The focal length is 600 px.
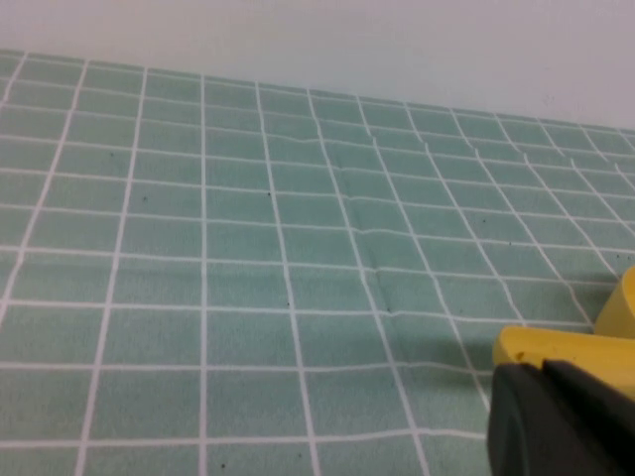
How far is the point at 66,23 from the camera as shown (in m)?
0.52

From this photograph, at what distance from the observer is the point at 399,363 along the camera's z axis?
1.041 feet

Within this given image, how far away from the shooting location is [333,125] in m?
0.53

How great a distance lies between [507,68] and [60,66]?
1.359 ft

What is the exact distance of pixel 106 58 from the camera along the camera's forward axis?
21.17 inches

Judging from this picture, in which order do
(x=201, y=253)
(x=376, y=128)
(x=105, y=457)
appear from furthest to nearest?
(x=376, y=128) > (x=201, y=253) > (x=105, y=457)

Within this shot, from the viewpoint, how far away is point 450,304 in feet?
1.19

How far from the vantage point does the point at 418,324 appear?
13.51 inches

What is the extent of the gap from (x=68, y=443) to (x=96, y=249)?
4.98 inches

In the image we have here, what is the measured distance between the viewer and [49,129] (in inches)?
17.19

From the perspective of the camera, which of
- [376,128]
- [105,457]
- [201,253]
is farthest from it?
[376,128]

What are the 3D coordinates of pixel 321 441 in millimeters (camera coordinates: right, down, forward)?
(4, 89, 271)

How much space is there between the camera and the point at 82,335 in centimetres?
29.7

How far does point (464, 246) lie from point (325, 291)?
0.385 ft

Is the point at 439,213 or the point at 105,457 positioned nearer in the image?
the point at 105,457

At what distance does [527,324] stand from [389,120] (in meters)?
0.26

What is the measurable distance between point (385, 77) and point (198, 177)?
247 millimetres

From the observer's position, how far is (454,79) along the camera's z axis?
0.59 metres

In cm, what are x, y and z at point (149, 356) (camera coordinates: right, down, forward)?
(-8.0, 5.4, 29.4)

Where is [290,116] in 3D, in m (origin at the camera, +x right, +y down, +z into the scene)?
(-0.021, -0.113, 0.524)

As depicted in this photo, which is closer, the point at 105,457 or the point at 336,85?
the point at 105,457

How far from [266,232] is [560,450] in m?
0.32

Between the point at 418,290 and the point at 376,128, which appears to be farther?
the point at 376,128
